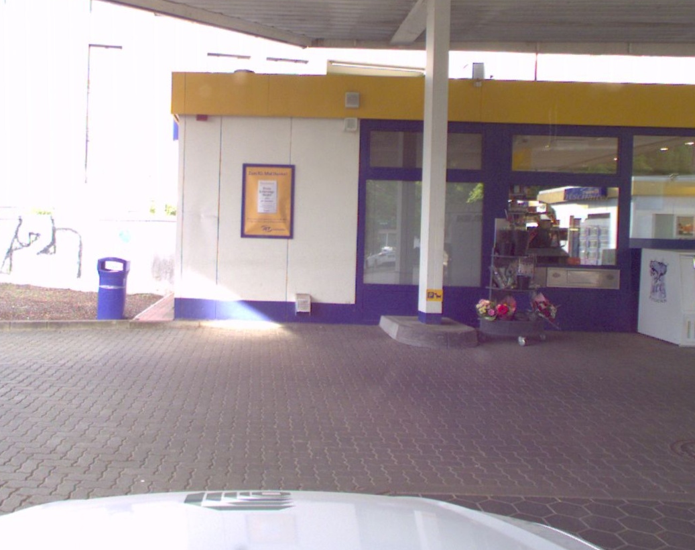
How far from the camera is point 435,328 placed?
27.0 feet

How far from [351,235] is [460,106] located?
2.34 m

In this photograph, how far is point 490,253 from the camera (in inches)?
382

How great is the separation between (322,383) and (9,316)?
570 centimetres

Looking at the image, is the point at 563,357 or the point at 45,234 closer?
the point at 563,357

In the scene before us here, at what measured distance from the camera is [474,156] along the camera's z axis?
9.77 meters

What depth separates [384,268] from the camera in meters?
9.64

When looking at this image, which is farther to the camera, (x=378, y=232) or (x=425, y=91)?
(x=378, y=232)

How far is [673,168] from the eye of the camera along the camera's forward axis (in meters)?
14.9

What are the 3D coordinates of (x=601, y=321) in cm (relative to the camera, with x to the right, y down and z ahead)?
(348, 63, 1010)

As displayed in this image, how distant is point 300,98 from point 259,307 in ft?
9.82

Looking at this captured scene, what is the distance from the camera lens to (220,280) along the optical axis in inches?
364

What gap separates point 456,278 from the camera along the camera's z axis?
9.81 m

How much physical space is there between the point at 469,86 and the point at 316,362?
15.4 feet

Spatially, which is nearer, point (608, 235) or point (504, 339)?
point (504, 339)

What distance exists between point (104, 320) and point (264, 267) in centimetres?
245

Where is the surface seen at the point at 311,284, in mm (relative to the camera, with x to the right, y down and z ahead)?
(-576, 136, 9417)

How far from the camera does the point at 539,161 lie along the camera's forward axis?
13.9 m

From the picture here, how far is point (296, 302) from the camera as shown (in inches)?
367

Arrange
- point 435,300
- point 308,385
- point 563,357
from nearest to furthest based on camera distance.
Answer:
1. point 308,385
2. point 563,357
3. point 435,300

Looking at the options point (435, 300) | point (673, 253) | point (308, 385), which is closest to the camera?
point (308, 385)

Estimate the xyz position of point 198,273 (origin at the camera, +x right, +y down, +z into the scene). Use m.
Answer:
(-2.19, -0.01, 9.21)

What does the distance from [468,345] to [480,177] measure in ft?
8.75
